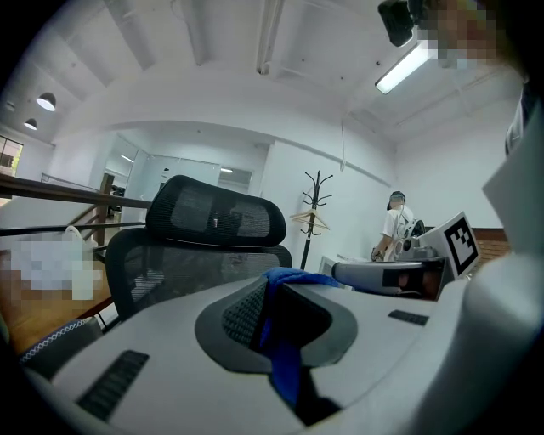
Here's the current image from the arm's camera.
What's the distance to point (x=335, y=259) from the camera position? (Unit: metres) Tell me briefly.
The depth of point (x=335, y=259) is 1.483 metres.
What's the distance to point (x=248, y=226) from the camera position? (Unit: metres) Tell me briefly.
The depth of point (x=248, y=226) is 0.370 metres.
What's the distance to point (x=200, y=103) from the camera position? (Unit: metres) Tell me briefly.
The depth of point (x=200, y=103) is 1.338 metres.
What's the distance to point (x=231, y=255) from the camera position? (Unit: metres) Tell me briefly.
The depth of point (x=231, y=255) is 0.342 metres.
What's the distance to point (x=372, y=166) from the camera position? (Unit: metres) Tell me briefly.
The depth of point (x=372, y=166) is 1.784 metres.
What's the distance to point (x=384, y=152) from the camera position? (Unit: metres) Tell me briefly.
The depth of point (x=384, y=152) is 1.856 metres.
